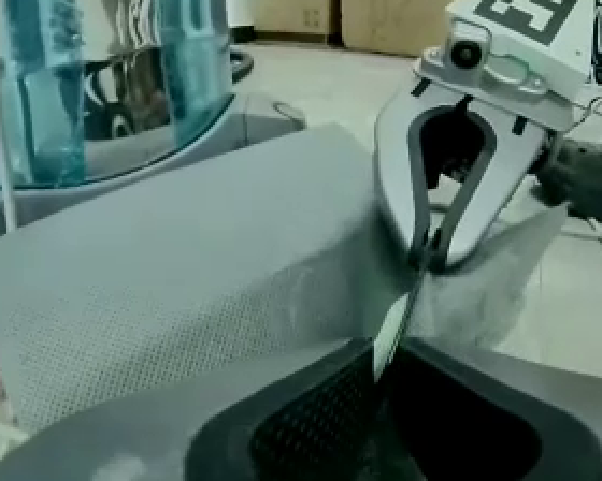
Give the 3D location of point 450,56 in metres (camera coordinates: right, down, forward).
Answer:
(0.077, -0.098, 0.143)

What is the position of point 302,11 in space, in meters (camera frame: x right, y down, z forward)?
(-0.040, -1.087, 1.335)

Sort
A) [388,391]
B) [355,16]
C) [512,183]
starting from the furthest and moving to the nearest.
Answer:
1. [355,16]
2. [512,183]
3. [388,391]

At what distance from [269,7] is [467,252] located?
1763mm

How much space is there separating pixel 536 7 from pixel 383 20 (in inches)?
51.82

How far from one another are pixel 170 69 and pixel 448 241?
21.3cm

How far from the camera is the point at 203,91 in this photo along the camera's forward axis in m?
0.241

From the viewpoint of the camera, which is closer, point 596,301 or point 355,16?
point 596,301

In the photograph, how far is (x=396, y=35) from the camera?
1.153 m

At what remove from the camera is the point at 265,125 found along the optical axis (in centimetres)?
28.3

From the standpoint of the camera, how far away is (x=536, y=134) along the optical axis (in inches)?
5.34

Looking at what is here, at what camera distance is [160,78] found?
20.6 centimetres

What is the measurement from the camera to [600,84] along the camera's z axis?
0.896m

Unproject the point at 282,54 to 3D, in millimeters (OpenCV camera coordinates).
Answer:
(-97, -724, 1163)

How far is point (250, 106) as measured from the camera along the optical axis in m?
0.289

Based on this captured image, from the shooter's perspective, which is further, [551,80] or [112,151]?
[112,151]

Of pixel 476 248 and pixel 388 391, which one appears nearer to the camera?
pixel 388 391

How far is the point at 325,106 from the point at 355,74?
358 millimetres

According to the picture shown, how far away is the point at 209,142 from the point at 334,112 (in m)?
0.409

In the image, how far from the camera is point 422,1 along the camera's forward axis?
3.292 ft

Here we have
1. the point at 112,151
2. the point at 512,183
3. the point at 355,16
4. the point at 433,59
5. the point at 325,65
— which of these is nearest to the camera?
the point at 512,183

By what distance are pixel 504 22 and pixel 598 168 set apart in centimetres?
27.0

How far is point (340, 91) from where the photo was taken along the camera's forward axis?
2.383 feet
